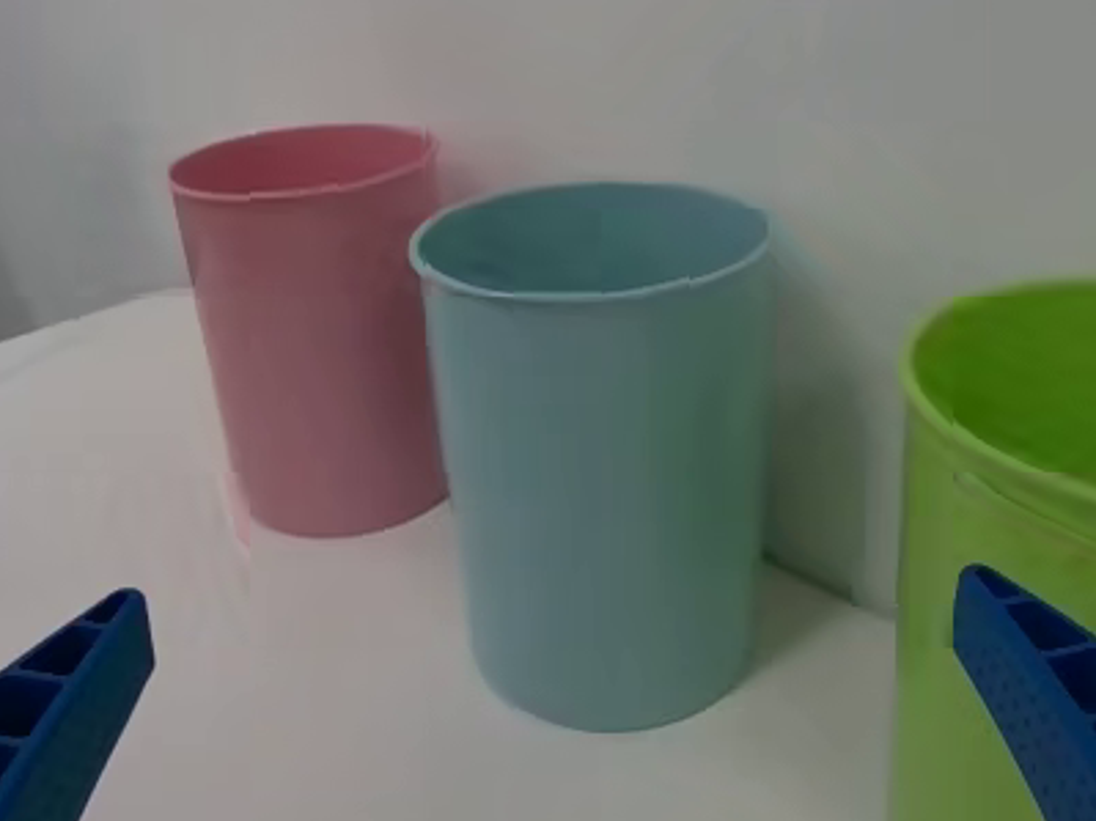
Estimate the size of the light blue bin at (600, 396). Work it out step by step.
Physical size: about 26.7 cm
Edge pixels: (591, 185), (591, 729)
Size in the image = 729 - 185 = 544 px
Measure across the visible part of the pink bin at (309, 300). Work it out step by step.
Physical size: about 26.4 cm
Edge pixels: (302, 128), (312, 535)
Size in the image = sqrt((312 - 302)^2 + (535 - 128)^2) = 407 px
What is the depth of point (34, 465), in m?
0.77
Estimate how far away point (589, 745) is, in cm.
49.7
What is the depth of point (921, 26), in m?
0.46
